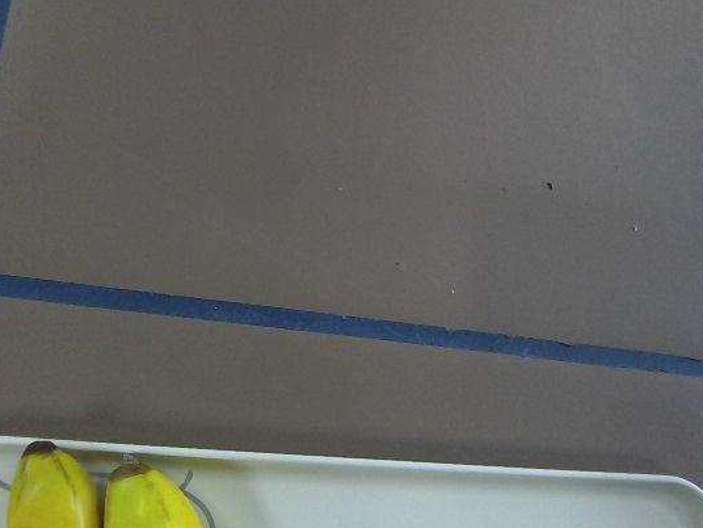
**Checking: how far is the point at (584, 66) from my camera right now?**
0.340m

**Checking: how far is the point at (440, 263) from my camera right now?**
0.309m

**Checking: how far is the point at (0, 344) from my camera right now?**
0.272m

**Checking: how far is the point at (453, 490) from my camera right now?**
0.290m

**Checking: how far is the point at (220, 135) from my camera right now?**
0.301m

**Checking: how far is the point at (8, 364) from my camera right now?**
0.271m

